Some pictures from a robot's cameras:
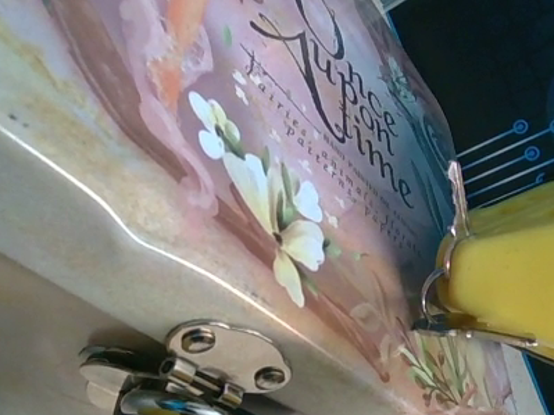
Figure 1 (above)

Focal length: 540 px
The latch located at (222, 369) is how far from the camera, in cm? 8.2
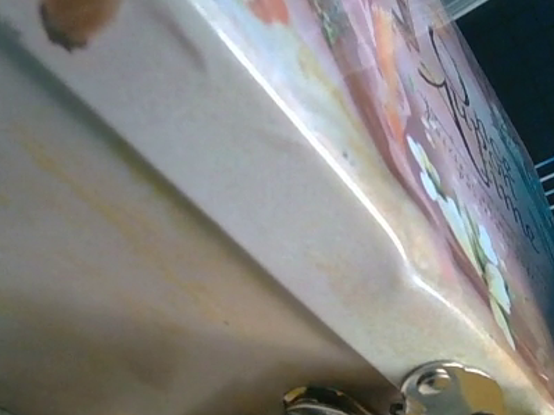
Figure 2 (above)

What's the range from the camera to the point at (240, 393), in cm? 9.3
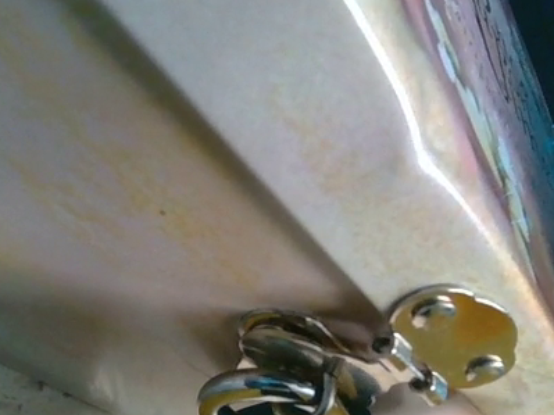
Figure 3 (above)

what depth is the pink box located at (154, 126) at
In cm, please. 5.5
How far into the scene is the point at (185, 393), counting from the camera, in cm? 9.6
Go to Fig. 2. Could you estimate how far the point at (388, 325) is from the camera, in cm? 7.8
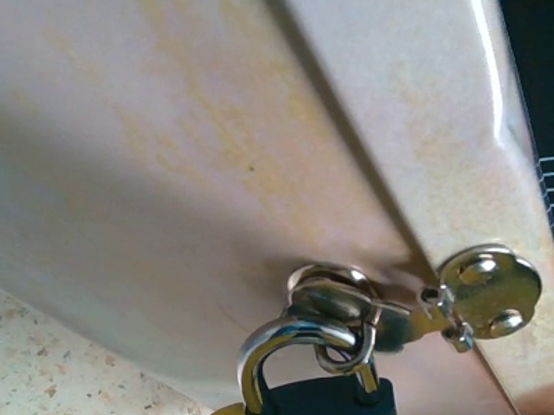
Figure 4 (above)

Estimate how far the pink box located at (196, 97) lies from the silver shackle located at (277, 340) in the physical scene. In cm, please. 3.8
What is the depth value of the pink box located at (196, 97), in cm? 5.1
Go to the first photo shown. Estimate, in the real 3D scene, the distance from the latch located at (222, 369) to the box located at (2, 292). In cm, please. 3.3
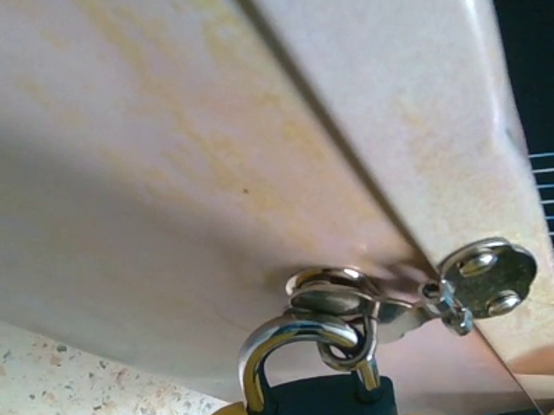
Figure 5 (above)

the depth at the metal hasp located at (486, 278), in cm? 6.6
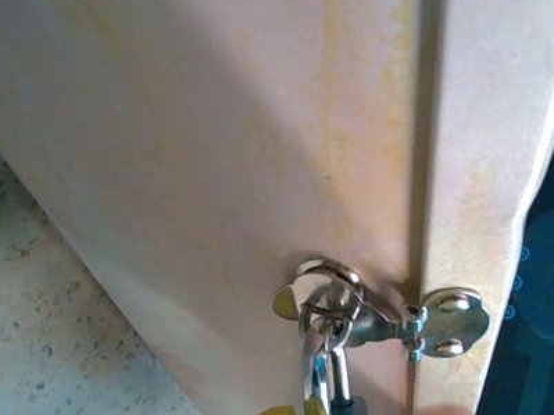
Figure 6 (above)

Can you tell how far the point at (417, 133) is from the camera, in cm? 6.9
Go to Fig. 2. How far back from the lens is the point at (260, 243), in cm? 7.0
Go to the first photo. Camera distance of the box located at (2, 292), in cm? 7.7
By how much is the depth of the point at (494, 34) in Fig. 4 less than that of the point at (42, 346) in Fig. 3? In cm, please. 4.7
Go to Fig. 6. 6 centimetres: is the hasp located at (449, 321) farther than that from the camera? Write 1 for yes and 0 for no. 1
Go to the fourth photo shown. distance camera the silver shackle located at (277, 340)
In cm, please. 7.5
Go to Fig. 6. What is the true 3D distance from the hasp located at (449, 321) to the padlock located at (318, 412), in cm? 2.6
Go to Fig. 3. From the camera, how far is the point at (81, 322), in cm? 8.2
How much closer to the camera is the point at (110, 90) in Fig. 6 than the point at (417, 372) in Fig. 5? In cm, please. 3.0
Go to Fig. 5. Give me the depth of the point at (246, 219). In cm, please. 6.4
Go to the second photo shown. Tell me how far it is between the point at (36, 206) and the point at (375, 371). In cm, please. 5.5
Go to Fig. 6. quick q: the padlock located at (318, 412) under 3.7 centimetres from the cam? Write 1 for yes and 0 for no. 0
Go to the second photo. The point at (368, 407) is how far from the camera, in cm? 9.1
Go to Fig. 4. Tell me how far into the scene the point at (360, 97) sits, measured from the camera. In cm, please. 4.7
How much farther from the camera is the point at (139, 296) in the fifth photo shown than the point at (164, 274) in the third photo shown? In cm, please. 2.1
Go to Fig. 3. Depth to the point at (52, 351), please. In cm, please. 8.9
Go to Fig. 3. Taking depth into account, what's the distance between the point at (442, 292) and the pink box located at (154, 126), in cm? 3.8
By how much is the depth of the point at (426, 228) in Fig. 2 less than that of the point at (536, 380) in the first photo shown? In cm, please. 54.5
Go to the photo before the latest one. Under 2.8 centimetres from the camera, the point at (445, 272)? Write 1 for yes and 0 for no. 0
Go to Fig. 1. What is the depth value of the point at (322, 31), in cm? 15.2
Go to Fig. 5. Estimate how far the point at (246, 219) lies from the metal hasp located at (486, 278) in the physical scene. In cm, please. 3.1
